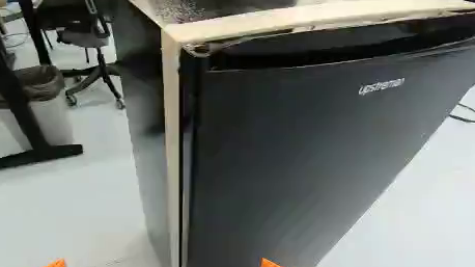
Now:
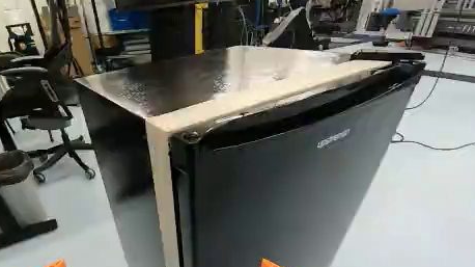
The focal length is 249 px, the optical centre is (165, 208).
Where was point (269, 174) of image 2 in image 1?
[289, 114]
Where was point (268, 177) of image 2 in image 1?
[287, 118]
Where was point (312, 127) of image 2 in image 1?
[356, 65]
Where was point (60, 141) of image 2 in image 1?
[96, 63]
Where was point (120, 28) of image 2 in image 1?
out of view
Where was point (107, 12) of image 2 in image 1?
out of view
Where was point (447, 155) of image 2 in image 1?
out of view
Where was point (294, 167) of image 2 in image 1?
[322, 113]
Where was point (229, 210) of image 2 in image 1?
[236, 148]
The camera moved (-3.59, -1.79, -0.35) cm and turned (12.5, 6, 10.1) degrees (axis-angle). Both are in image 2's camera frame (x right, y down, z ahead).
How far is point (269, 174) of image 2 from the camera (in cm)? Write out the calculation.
In image 1: (289, 114)
Lens distortion: small
Corrected for the turn = (289, 114) rotated by (-12.5, -6, -10.1) degrees = (240, 159)
Shift in x = 240 - 269 = -29 px
Pixels from centre = 240 - 165 = 75 px
Depth = (focal length × move right - pixels from centre × move ahead) / shift = (249 × (-3.59) - 75 × (-0.35)) / (-29) = (-893.91 - (-26.25)) / (-29) = -867.66 / (-29) = 29.9 cm
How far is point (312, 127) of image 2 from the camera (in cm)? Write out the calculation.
In image 1: (356, 65)
Lens distortion: small
Corrected for the turn = (356, 65) rotated by (-12.5, -6, -10.1) degrees = (283, 113)
Shift in x = 283 - 312 = -29 px
Pixels from centre = 283 - 165 = 118 px
Depth = (focal length × move right - pixels from centre × move ahead) / shift = (249 × (-3.59) - 118 × (-0.35)) / (-29) = (-893.91 - (-41.3)) / (-29) = -852.61 / (-29) = 29.4 cm
